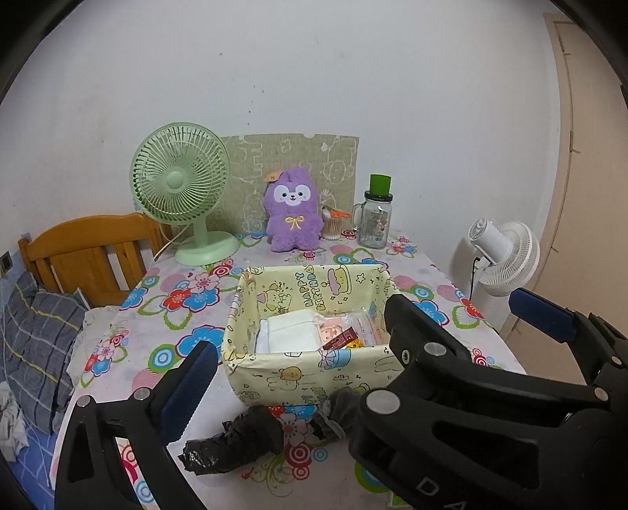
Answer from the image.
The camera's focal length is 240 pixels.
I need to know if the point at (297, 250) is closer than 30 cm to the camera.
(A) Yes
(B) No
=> B
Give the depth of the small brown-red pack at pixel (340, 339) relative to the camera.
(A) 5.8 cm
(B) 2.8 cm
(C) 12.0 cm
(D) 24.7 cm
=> D
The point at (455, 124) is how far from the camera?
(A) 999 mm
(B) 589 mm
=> B
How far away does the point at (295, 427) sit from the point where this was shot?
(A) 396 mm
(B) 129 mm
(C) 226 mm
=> C
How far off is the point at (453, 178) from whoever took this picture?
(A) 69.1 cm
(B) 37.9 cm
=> A
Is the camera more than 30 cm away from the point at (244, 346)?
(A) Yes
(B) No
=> B
